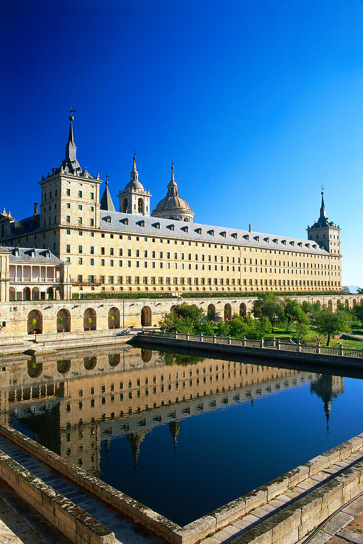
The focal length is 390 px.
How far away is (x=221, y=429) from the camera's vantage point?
18.7 metres

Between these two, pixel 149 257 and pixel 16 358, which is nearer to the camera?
pixel 16 358

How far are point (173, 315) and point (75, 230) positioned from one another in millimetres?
18738

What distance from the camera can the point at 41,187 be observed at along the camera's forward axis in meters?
60.0

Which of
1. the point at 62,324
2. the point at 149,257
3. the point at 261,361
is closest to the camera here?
the point at 261,361

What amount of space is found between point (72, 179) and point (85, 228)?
721 cm

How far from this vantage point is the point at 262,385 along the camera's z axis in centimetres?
2706

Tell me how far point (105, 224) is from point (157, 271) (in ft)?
40.3

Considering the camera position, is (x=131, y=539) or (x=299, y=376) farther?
(x=299, y=376)

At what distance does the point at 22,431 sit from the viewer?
18.6 meters

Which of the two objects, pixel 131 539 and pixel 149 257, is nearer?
pixel 131 539

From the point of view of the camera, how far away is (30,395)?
82.4 ft

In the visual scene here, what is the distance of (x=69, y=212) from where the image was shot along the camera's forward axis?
5644 centimetres

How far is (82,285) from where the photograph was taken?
56.3 metres

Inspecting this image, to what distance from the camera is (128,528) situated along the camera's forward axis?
9.17 metres

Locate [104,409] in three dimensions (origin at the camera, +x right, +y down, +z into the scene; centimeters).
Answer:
(-432, 774, 2209)

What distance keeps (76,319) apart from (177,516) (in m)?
40.7

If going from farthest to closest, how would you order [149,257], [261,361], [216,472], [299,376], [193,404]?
[149,257]
[261,361]
[299,376]
[193,404]
[216,472]

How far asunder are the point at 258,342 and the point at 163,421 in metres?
19.0

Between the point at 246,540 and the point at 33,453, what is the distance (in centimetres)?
830

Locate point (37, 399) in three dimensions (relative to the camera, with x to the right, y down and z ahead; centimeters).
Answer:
(-885, 787, 2420)

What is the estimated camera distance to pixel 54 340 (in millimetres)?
42625

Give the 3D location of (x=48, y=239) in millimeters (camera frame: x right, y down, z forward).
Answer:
(-19434, -4795, 57312)
